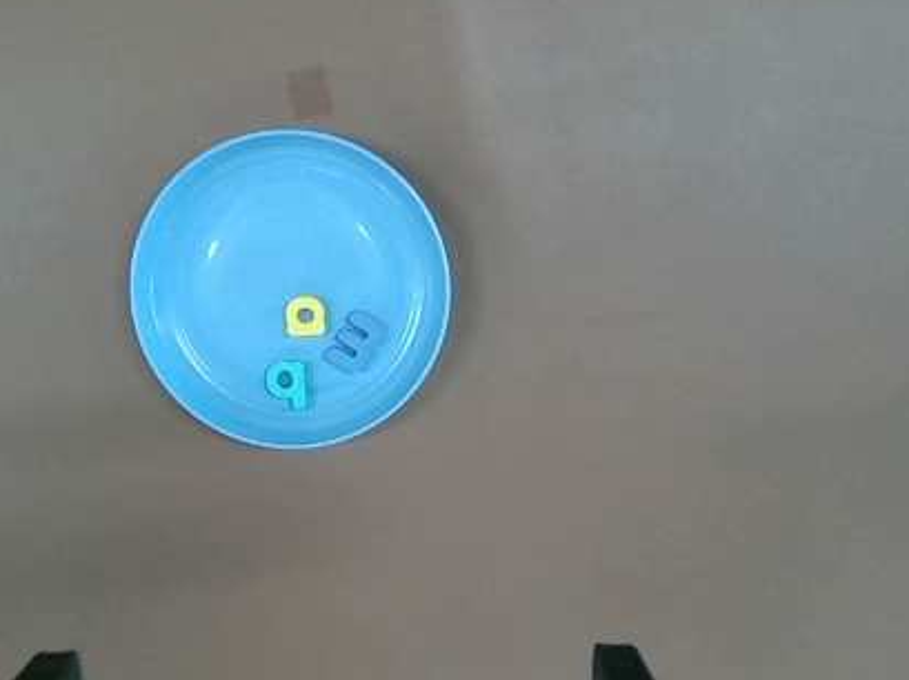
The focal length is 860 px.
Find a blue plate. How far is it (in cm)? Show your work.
Position in the image: (294, 287)
Opposite edges: (130, 288), (452, 288)
Span in the image = 452 - 130 = 322 px
True span ~ 19.9 cm
Distance = focal length * true span / span in the image = 860 * 19.9 / 322 = 53.1 cm
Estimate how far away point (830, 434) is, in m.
0.569
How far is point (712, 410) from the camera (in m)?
0.567
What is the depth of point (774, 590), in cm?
58.4
